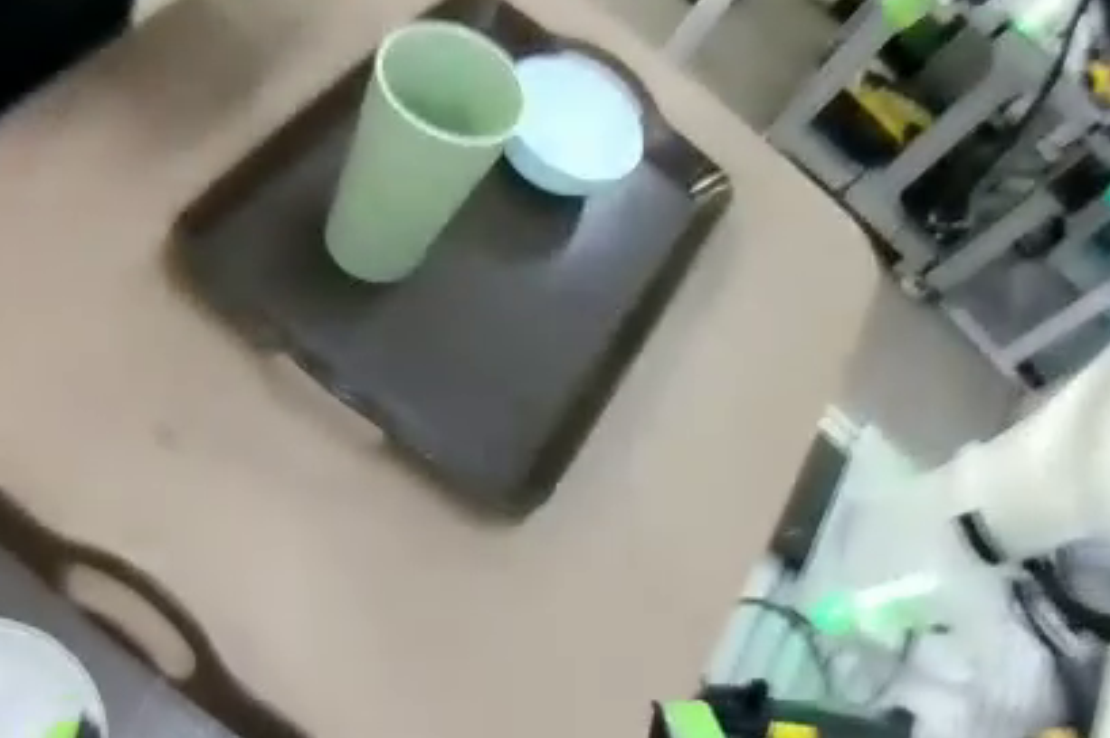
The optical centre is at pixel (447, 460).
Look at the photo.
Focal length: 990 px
[request] Estimate the offset from the camera to the pale green tumbler in cm, expressed along x right, y down, z forward.
[reply] -1.5, -17.2, 48.7
